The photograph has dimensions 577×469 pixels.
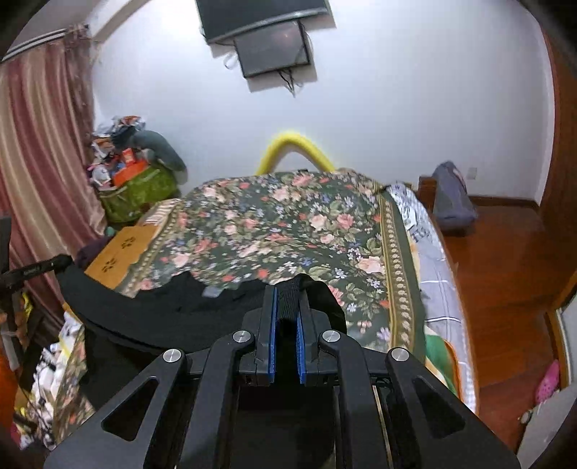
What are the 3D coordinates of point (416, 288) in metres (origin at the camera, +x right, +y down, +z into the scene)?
(0.221, 0.080, 0.312)

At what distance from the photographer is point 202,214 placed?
25.81 inches

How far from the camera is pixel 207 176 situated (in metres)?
1.591

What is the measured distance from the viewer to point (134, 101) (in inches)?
48.73

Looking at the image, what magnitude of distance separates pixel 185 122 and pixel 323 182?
4.184ft

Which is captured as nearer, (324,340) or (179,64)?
(324,340)

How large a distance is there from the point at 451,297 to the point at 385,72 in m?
1.199

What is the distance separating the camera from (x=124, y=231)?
85.6cm

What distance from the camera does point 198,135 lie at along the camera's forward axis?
138.2 centimetres

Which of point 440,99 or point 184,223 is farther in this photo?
point 440,99

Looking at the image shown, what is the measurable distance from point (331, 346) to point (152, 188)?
1.704 meters

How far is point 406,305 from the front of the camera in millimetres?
275

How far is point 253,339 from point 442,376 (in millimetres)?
287

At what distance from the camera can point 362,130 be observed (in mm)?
1146

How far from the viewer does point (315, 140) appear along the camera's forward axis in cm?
126.2

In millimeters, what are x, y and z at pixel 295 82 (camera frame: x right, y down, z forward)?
(76, -901, 1041)

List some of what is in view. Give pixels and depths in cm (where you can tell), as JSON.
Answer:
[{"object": "small grey label", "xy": [211, 292], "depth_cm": 33.8}, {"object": "garment", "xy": [162, 318]}]

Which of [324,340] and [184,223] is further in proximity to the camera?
[184,223]
